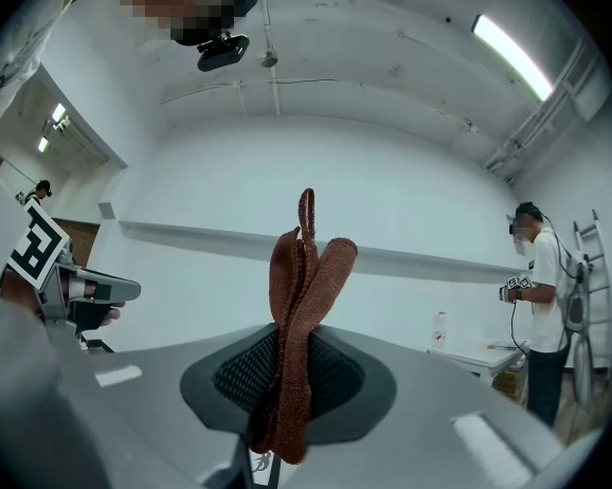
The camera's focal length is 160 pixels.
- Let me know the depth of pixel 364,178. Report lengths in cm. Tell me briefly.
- Roughly 125.9 cm.
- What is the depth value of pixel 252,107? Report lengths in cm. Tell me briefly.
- Approximately 149.0 cm.
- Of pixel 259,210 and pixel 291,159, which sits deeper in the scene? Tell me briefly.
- pixel 291,159
